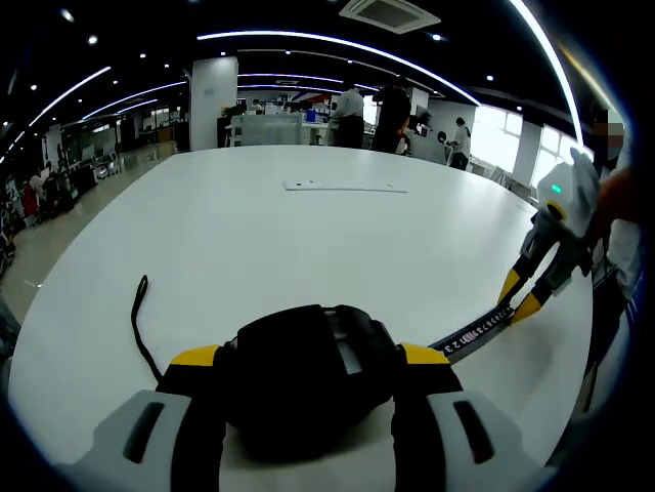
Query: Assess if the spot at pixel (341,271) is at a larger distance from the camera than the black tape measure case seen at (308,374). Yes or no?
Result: yes
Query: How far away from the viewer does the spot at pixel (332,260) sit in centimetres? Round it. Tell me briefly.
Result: It's 24 centimeters away.
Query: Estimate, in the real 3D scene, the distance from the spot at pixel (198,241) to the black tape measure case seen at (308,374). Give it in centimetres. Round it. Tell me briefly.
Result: Around 24 centimeters, point to point.
